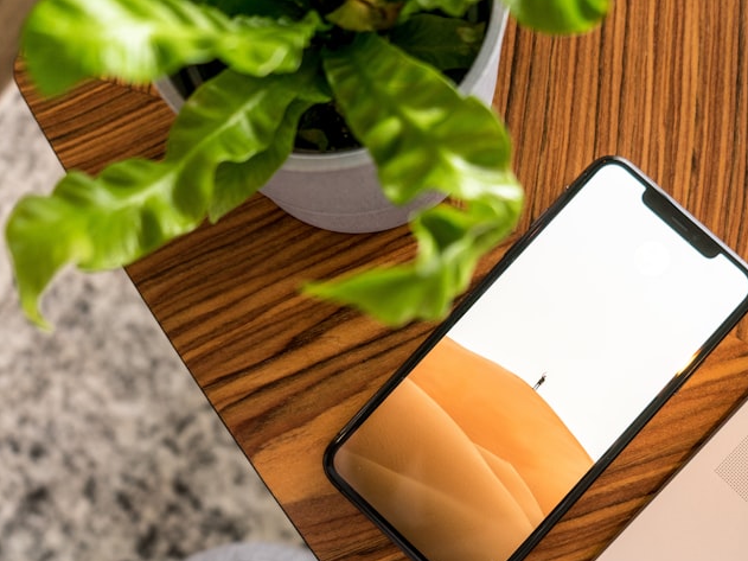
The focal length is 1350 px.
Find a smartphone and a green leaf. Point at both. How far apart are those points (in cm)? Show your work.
Smartphone: at (541, 377), depth ≈ 45.2 cm
Green leaf: at (165, 187), depth ≈ 32.3 cm
Offset in the image plane ≈ 10.8 cm
Depth offset = 45.2 − 32.3 = 12.9 cm
Straight-line distance = √(offset in the image plane² + depth offset²) = √(10.8² + 12.9²) = 16.8 cm
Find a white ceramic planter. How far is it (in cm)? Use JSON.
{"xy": [353, 170], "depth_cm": 36.5}
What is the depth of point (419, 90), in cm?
32.3
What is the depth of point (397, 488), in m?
0.45
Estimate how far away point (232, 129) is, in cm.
33.1
